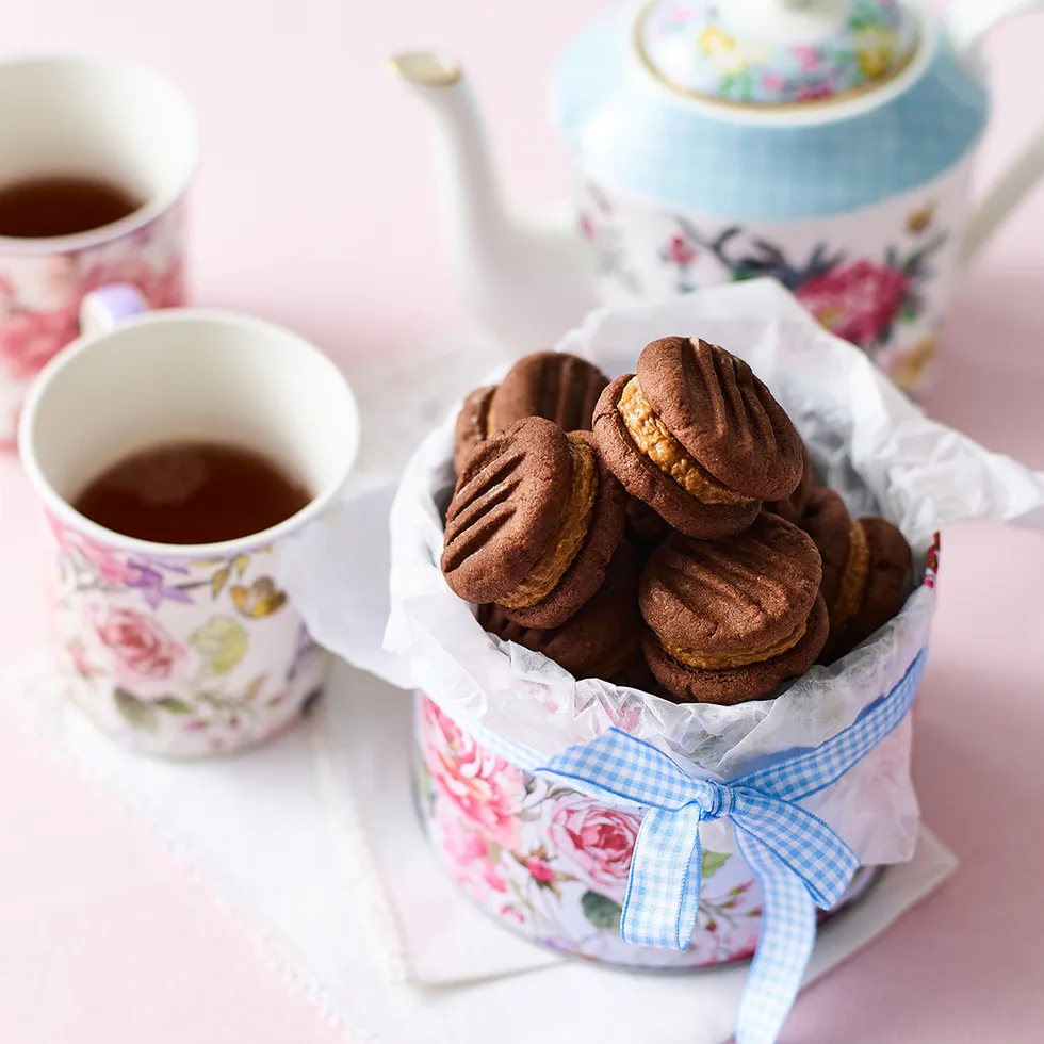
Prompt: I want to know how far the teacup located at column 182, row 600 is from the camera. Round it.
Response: 63cm.

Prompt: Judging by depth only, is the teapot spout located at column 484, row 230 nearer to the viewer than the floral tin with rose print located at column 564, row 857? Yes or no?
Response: No.

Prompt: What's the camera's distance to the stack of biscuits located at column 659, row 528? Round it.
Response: 59cm.

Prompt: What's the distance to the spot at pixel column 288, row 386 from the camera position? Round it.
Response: 67cm.

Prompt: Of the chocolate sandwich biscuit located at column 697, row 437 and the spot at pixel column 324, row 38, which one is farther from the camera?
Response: The spot at pixel column 324, row 38.

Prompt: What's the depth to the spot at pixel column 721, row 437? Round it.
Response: 54cm.

